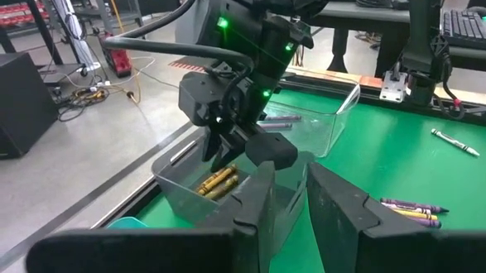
Query: Suppose a bug flipped the camera feed horizontally. Would the outer purple crayon at (436, 209) then show up to the left or right of the gold crayon at (223, 189)?
Result: left
Query: If someone at the camera is told to take the leftmost of the two, which do they pick, the outer purple crayon at (436, 209) or the gold crayon at (223, 189)?
Result: the gold crayon
